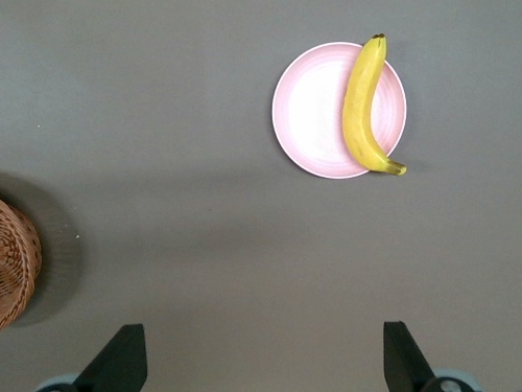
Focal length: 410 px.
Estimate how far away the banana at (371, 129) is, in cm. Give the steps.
Real size ~ 16.5 cm
Edges: (359, 54), (378, 170)
Size in the image = sqrt((378 - 359)**2 + (170 - 54)**2) = 118 px
Depth = focal length * real size / size in the image = 410 * 16.5 / 118 = 57.3 cm
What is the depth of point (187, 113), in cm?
60.9
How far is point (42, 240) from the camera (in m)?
0.635
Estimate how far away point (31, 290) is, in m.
0.577
